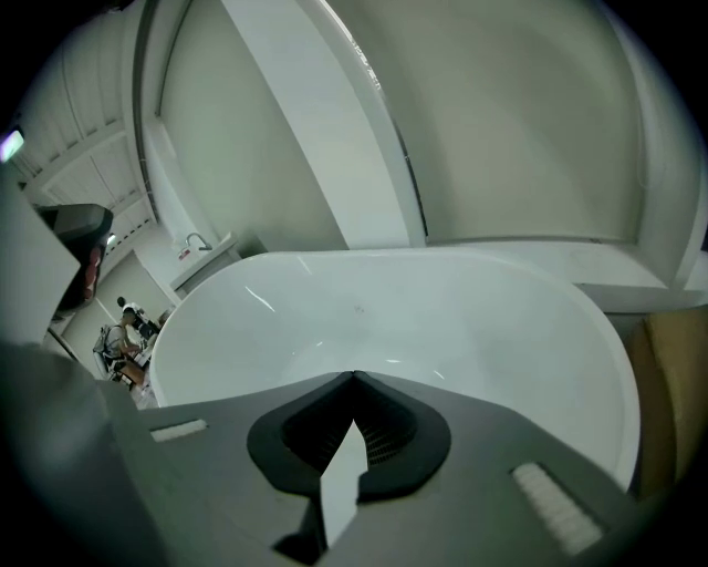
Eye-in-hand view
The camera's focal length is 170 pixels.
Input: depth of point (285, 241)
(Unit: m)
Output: 0.943 metres
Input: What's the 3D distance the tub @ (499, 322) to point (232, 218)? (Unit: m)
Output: 1.592 metres
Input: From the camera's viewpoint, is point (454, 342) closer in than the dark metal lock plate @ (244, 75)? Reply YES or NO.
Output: No dark metal lock plate in this image
